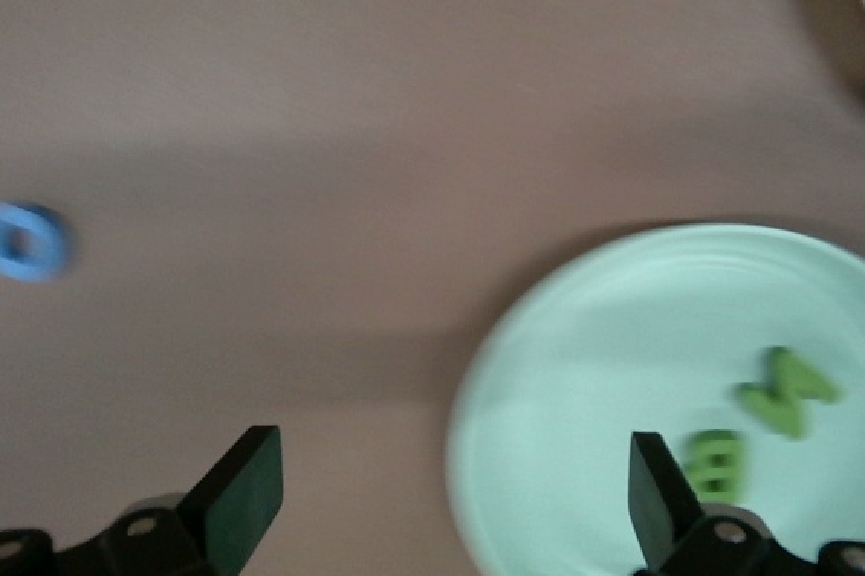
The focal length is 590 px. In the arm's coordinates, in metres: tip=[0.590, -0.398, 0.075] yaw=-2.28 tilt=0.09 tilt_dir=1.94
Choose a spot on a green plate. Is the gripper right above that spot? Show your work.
Green plate: at (639, 336)
Where the gripper would land: (476, 355)
Error right in the image: about 0.065 m
Error up in the image: about 0.009 m
Image right, in the arm's axes = (cos(yaw), sin(yaw)) = (cos(-2.28), sin(-2.28)) = (-0.651, -0.759)
Image up, in the arm's axes = (-sin(yaw), cos(yaw)) = (0.759, -0.651)
Move = error right * image right + error up * image up = 0.065 * (-0.651, -0.759) + 0.009 * (0.759, -0.651) = (-0.035, -0.055) m
Goal = tip + move = (0.590, -0.398) + (-0.035, -0.055) = (0.555, -0.453) m
Distance to move = sqrt((-0.035)^2 + (-0.055)^2) = 0.065 m
Lined up (within 0.02 m)? 0.065 >= 0.02, so no
